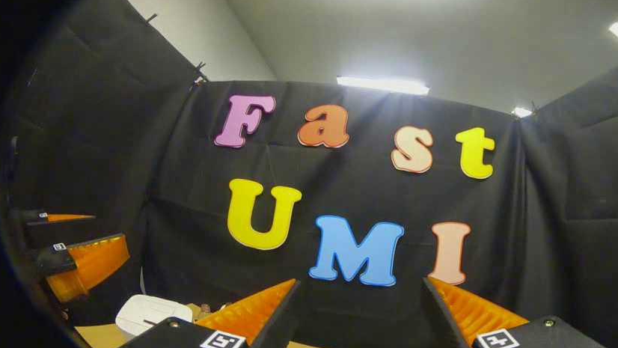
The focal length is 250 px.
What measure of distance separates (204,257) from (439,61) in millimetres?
3057

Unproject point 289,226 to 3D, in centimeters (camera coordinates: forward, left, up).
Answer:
(96.0, 8.6, -23.9)

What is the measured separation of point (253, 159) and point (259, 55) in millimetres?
2575

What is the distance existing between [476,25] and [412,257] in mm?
2483

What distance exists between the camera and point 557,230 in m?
0.48

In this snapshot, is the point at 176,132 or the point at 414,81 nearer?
the point at 176,132

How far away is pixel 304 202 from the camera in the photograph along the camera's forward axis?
0.98m

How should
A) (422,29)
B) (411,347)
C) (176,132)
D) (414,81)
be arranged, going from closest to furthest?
(411,347) < (176,132) < (422,29) < (414,81)

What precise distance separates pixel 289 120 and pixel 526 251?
1.23 meters

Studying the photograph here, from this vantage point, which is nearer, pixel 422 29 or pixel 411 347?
pixel 411 347

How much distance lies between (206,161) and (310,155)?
20.63 inches

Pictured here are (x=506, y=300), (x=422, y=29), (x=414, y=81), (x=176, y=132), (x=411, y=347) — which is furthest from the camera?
(x=414, y=81)

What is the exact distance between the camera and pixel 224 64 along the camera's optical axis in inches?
98.13

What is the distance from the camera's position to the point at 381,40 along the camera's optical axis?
2259mm

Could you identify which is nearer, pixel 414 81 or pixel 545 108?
pixel 545 108

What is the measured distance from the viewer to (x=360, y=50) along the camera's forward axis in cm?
254.1

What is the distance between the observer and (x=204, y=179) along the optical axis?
1.08 metres

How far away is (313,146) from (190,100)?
88.9 centimetres

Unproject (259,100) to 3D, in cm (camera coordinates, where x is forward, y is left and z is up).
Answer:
(118.7, 26.9, 42.6)

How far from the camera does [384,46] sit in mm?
2343

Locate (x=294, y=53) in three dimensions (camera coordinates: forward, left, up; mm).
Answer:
(2880, 284, 1827)

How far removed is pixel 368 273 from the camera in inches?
33.27

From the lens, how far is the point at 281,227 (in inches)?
37.55
